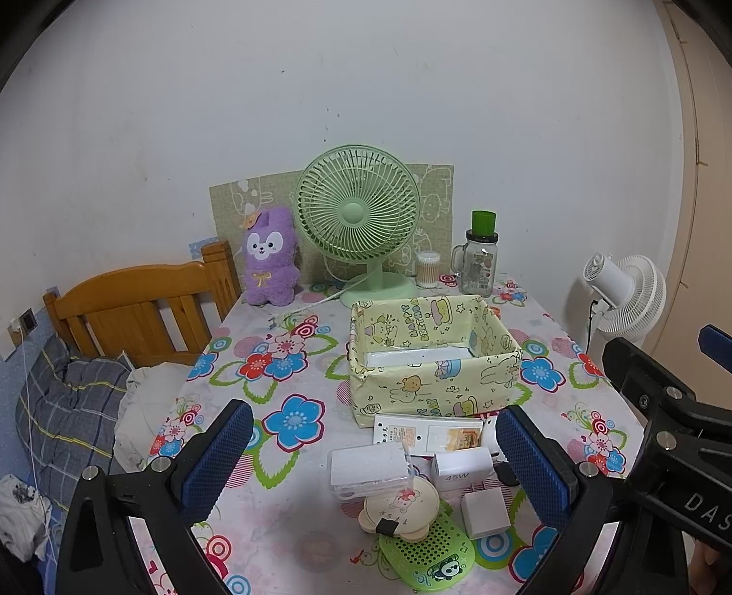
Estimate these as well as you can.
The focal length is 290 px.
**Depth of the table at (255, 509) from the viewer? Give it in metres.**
0.233

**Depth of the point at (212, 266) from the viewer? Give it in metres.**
0.659

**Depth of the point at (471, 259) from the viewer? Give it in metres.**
0.596

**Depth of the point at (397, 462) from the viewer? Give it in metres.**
0.249

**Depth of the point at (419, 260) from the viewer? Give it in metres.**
0.661

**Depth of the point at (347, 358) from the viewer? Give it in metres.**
0.464

